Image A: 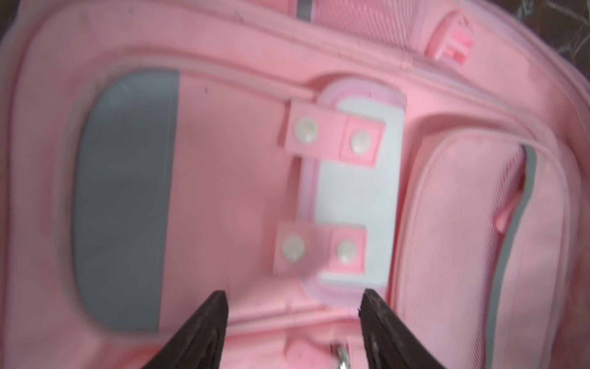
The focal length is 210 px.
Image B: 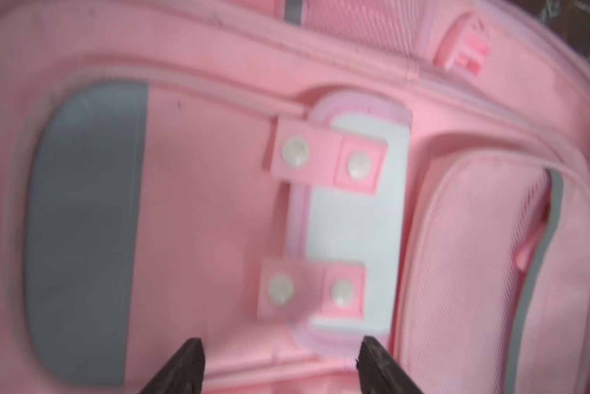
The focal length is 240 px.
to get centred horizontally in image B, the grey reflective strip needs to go right.
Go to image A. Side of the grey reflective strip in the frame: left.
